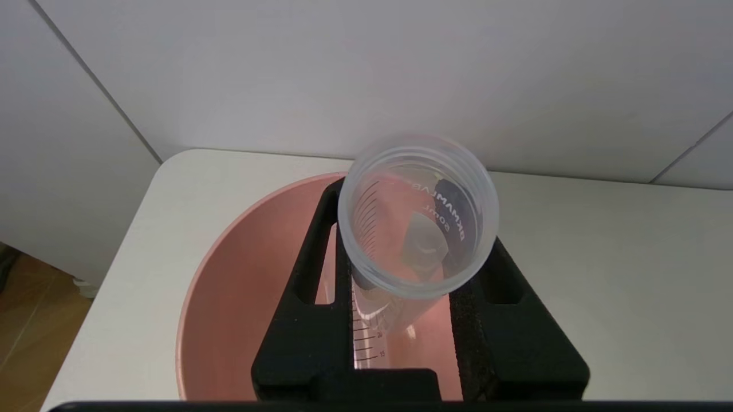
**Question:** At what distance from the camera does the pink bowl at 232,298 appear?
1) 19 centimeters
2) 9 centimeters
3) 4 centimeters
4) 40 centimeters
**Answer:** 1

